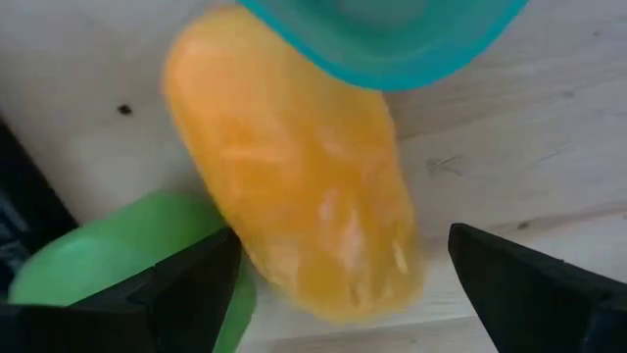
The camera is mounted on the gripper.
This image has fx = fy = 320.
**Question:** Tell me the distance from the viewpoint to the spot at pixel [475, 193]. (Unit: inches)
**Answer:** 5.2

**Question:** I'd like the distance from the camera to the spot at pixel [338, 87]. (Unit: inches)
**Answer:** 3.6

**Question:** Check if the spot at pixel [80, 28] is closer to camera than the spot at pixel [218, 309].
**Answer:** no

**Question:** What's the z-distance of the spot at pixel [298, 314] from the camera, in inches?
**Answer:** 7.1

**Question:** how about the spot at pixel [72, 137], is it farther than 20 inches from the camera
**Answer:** no

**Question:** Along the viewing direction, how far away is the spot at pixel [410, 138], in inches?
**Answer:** 5.0

